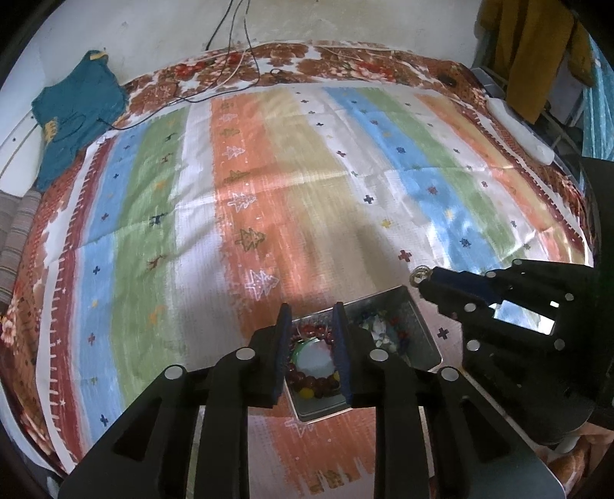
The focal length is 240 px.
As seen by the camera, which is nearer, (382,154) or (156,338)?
(156,338)

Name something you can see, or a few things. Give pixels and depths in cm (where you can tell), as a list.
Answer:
- metal tray [418, 319]: 20.1 cm
- dark red bead bracelet [313, 382]
- teal shirt [77, 111]
- striped bedspread [269, 199]: 34.0 cm

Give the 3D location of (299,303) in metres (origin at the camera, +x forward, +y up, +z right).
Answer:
(0.269, -0.058, -0.013)

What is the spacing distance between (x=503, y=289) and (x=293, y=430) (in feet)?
0.73

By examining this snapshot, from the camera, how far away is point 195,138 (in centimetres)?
40.7

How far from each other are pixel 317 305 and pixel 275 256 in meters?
0.08

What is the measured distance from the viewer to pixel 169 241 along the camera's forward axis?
28.9cm

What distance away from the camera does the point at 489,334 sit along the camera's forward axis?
0.09 m

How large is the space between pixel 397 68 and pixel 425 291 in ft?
3.16

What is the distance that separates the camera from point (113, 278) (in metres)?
0.25

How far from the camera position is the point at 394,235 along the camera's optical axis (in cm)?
31.8

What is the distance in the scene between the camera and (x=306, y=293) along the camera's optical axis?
27.5cm

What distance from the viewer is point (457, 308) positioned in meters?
0.12

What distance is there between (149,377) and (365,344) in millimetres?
256

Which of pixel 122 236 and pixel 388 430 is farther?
pixel 122 236

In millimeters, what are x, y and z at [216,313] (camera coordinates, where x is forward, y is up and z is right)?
(243, -67, -106)

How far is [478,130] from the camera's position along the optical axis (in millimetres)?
578

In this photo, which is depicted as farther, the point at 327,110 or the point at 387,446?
the point at 327,110
